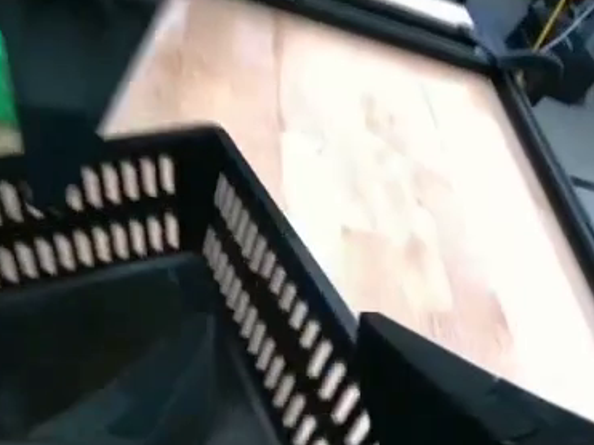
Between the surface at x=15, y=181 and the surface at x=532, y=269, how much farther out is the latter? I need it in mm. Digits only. 257
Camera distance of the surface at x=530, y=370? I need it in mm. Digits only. 403
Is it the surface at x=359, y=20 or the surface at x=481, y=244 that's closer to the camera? surface at x=481, y=244
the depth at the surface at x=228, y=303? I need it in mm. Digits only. 277
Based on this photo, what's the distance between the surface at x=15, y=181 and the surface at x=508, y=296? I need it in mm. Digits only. 381
